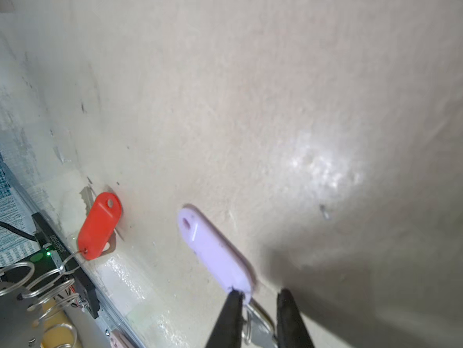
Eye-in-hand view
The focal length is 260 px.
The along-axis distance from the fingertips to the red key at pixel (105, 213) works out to 8.3 centimetres.
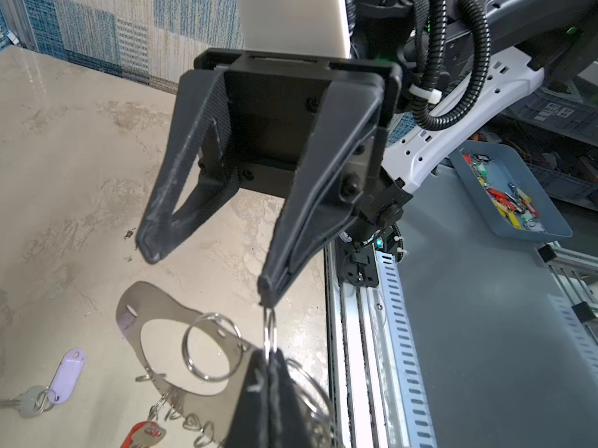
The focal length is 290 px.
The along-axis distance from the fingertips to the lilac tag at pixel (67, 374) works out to 13.3 centimetres.
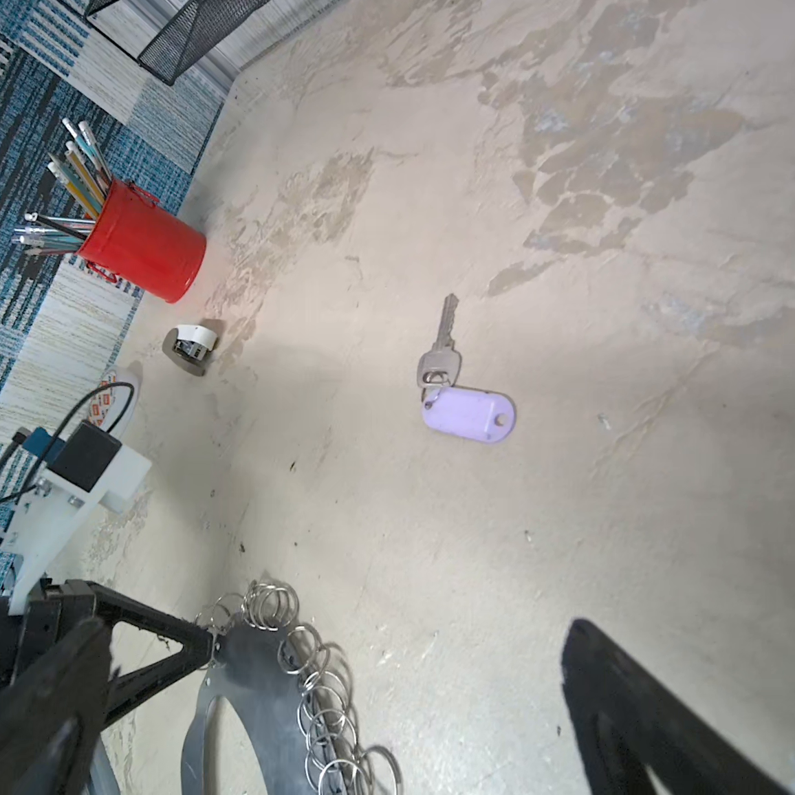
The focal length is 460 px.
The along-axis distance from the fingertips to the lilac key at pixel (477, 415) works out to 13.4 centimetres.
